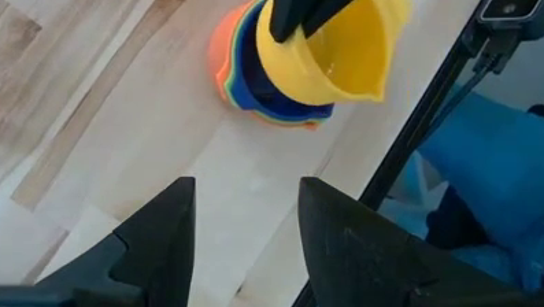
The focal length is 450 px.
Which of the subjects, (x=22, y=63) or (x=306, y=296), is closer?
(x=22, y=63)

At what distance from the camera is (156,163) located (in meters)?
0.30

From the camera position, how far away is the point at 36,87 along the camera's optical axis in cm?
25.4

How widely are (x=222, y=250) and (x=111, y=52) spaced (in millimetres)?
163

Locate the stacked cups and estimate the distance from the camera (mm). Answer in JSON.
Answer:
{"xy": [254, 92], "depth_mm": 257}

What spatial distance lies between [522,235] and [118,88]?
30.13 inches

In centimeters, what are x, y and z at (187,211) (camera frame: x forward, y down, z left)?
(8.4, 1.1, 1.6)

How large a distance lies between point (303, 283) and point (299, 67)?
0.22 m

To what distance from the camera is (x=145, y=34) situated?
0.918 feet

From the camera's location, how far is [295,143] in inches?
13.67

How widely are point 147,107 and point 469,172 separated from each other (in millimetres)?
724

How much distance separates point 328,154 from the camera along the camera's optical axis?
363mm

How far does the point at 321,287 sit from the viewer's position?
0.10 m

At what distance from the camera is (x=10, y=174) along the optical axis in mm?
255

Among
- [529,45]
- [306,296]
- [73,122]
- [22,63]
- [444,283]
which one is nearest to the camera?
[444,283]

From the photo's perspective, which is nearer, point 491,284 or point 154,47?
point 491,284

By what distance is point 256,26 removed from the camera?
0.811 ft

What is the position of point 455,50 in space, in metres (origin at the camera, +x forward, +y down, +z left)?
(0.407, -0.092, -0.159)
